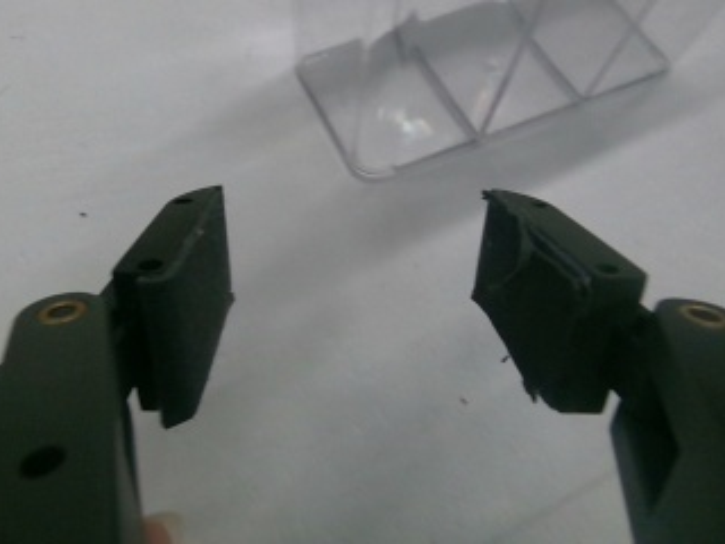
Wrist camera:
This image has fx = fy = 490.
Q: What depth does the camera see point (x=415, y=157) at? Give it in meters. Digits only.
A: 0.162
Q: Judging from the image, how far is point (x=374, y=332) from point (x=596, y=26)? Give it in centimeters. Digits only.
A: 14.9
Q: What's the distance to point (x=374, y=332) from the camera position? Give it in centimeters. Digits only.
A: 13.7
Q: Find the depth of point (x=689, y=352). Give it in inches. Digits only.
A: 2.8
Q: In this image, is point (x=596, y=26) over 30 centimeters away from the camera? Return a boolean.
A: False
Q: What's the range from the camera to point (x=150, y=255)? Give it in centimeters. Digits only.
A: 8.0
